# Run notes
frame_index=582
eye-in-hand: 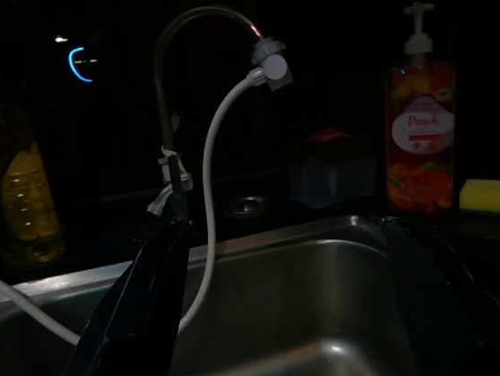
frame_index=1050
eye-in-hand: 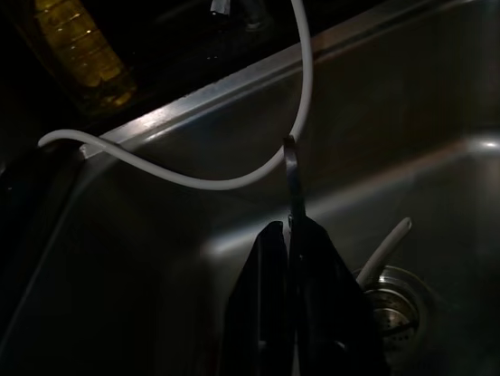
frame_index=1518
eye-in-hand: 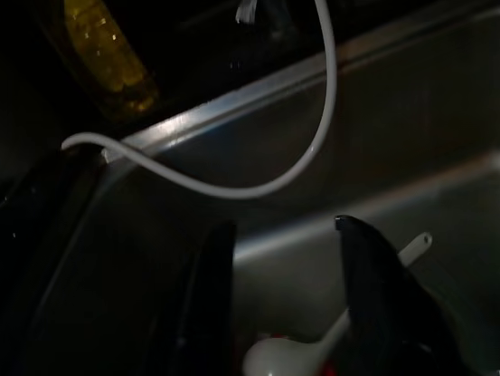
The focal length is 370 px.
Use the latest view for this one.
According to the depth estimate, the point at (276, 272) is 17 inches from the camera.
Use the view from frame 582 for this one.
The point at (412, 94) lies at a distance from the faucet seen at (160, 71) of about 13 inches.
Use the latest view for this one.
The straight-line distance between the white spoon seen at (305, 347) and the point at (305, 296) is 3 inches.
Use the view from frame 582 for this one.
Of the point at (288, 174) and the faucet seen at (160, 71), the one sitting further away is the point at (288, 174).
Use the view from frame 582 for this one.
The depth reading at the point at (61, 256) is 19 inches.
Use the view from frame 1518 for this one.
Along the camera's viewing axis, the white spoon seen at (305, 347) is 13 inches out.
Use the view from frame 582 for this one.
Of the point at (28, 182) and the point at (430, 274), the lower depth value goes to the point at (430, 274).
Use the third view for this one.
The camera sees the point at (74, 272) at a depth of 12 inches.
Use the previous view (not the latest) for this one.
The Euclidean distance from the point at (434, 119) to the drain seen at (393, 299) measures 8 inches.
